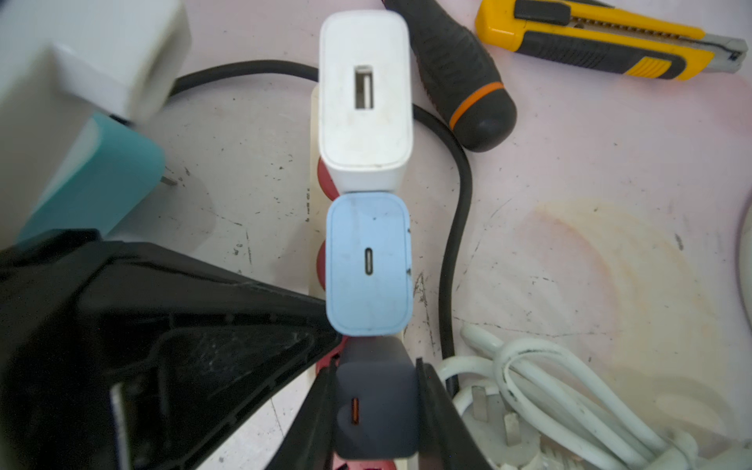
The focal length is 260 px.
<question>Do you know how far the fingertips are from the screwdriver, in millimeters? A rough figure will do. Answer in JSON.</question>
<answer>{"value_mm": 142}</answer>
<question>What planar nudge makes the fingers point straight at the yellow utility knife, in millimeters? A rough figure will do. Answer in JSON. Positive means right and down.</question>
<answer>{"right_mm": 134, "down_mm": -112}</answer>
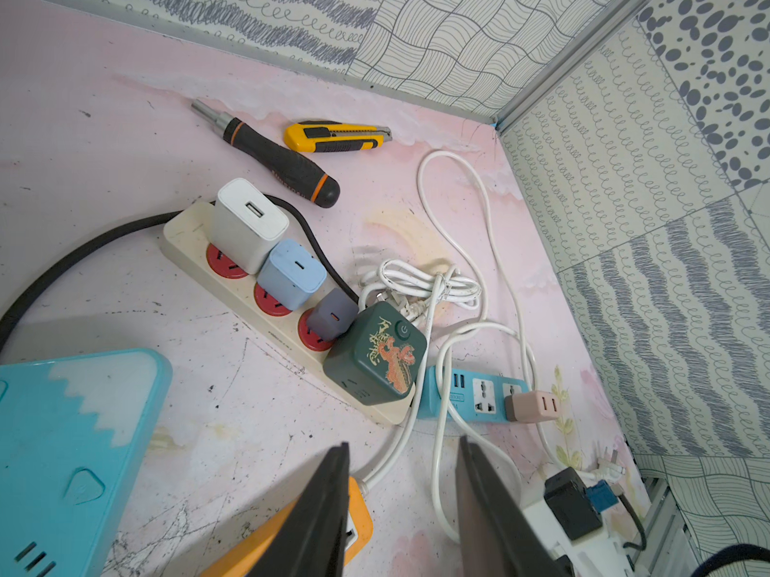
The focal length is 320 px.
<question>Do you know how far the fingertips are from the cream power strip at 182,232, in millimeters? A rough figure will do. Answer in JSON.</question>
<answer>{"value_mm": 248}</answer>
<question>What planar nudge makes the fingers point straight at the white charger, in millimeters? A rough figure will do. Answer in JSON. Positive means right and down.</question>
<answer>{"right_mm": -105, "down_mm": -21}</answer>
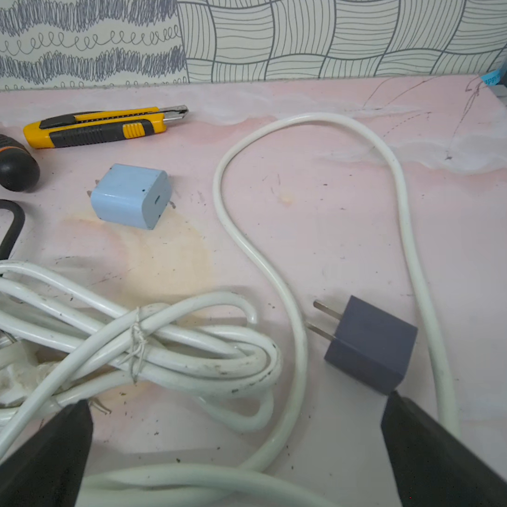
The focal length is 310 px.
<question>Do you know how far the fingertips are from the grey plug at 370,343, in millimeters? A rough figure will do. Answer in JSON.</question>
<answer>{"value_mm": 84}</answer>
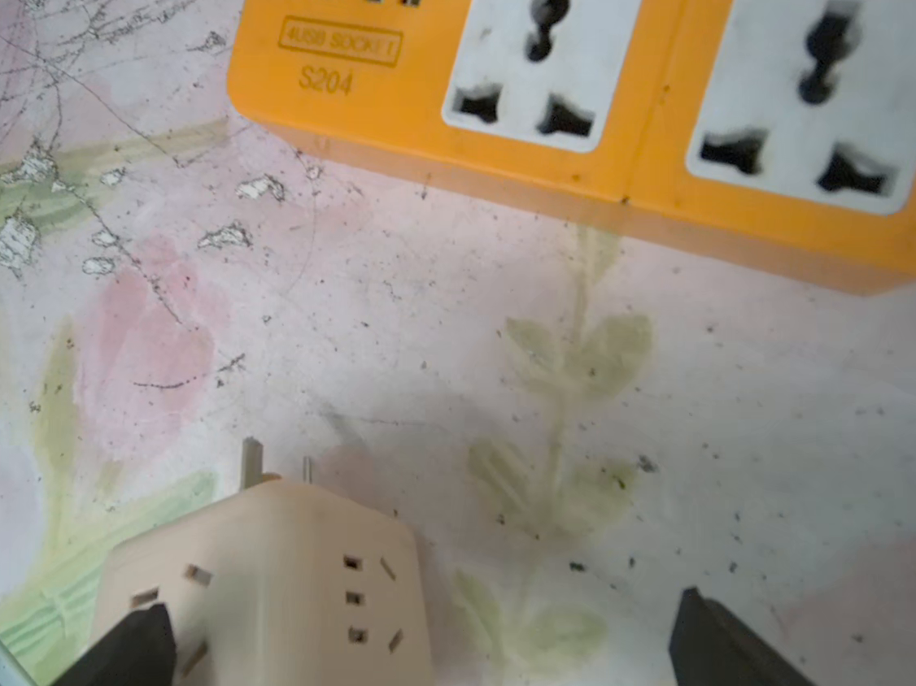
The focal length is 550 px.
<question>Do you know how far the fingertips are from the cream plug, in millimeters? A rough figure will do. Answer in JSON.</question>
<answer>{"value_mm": 23}</answer>
